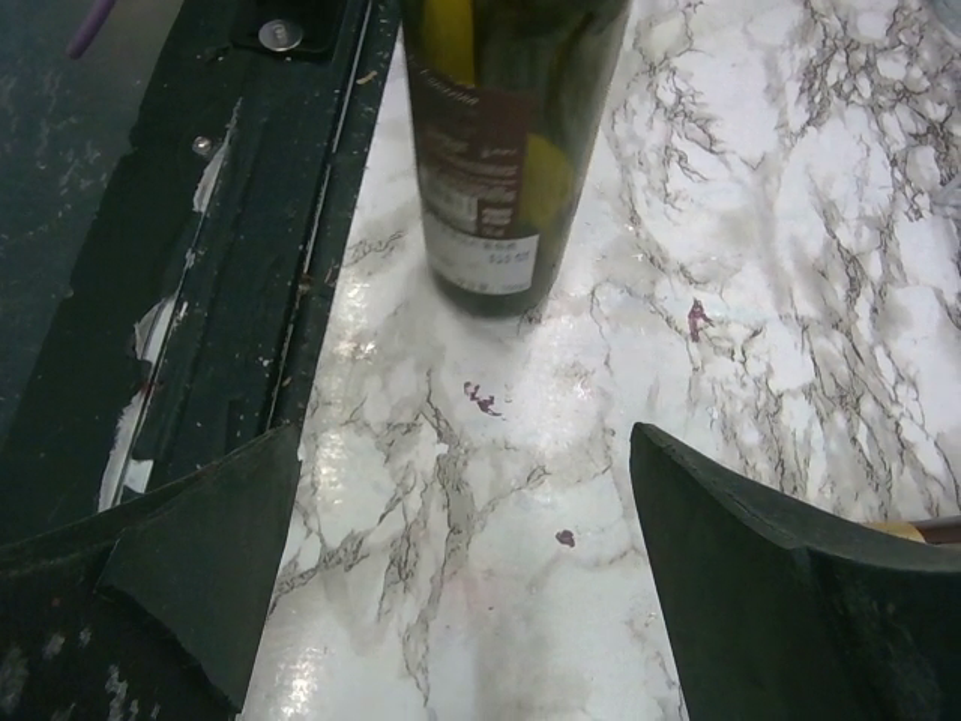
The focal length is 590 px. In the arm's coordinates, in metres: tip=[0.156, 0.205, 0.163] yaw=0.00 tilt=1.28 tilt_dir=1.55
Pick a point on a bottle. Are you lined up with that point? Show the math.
Bottle: pixel (508, 75)
Going straight down, the gripper lands at: (454, 528)
Offset right in the picture ≈ 0.013 m
Offset up in the picture ≈ 0.109 m
Picture right, in the arm's axes = (cos(yaw), sin(yaw)) = (cos(0.00), sin(0.00)) = (1.000, 0.000)
Picture up, in the arm's axes = (-sin(yaw), cos(yaw)) = (0.000, 1.000)
Move = offset right × picture right + offset up × picture up = 0.013 × (1.000, 0.000) + 0.109 × (0.000, 1.000) = (0.013, 0.109) m
New position = tip + move = (0.156, 0.205) + (0.013, 0.109) = (0.169, 0.314) m
Length of the move = √(0.013² + 0.109²) = 0.110 m
Lined up (within 0.02 m)? 0.110 ≥ 0.02, so no
